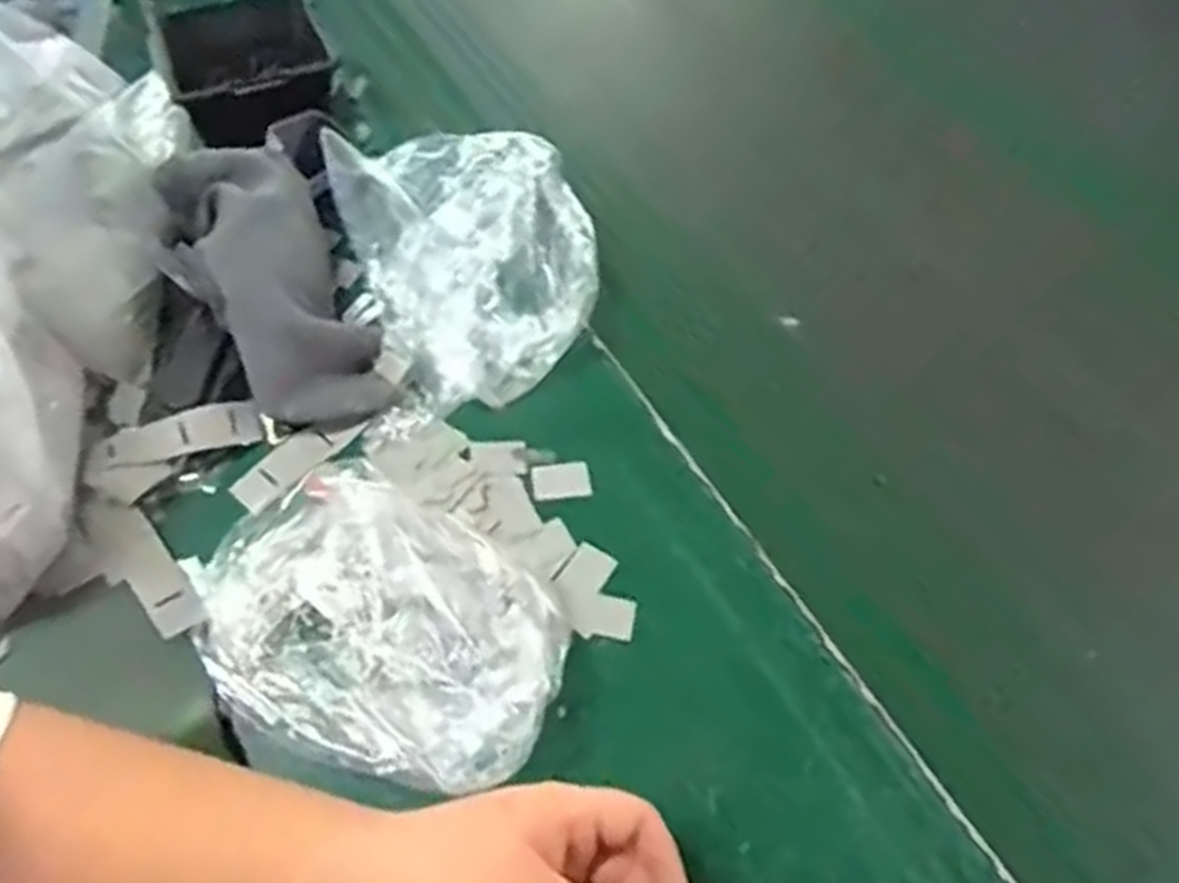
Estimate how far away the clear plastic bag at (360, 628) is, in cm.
50.1
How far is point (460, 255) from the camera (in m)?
0.597
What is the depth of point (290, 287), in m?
0.574
